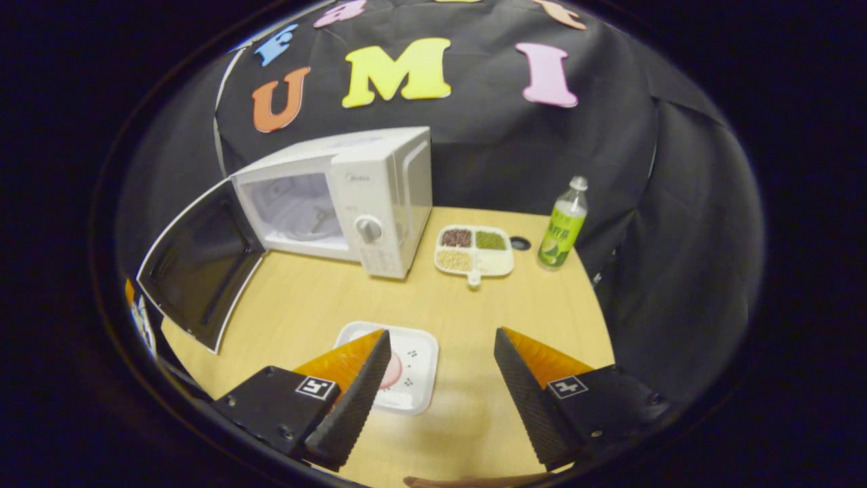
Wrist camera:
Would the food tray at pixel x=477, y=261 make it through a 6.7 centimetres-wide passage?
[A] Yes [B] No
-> B
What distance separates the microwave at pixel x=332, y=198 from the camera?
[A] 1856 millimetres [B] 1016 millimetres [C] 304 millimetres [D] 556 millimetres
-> C
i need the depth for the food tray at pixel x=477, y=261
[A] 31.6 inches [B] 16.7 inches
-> B
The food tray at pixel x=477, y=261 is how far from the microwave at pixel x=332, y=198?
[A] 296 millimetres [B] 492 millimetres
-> A
